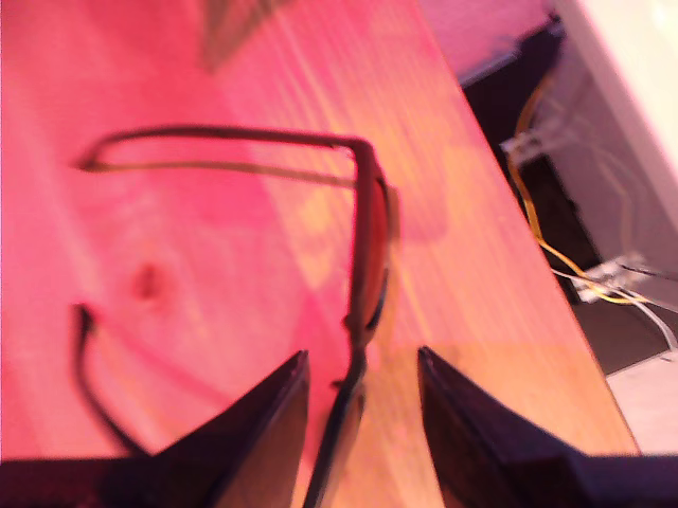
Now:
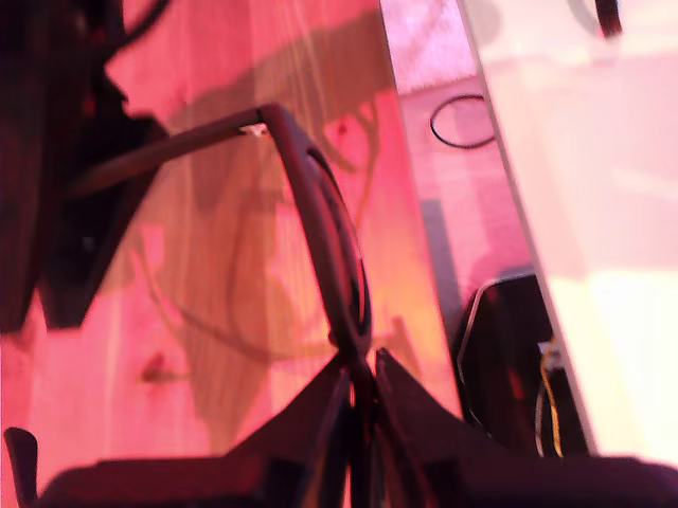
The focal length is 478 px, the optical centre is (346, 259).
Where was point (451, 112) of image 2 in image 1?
out of view
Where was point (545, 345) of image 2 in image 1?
[510, 143]
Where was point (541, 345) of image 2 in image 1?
[505, 144]
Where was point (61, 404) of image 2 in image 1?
[55, 356]
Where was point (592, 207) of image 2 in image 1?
out of view
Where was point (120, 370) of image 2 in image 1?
[107, 298]
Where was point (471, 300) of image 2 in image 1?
hidden
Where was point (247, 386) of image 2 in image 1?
[269, 268]
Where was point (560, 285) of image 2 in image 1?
[619, 28]
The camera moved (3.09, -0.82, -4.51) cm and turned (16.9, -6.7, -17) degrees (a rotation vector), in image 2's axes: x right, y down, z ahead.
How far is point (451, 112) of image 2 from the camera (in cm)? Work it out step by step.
In image 1: out of view, so can't triangulate
Depth ≈ 101.0 cm
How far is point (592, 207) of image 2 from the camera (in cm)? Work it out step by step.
In image 1: out of view, so can't triangulate
Depth ≈ 21.3 cm
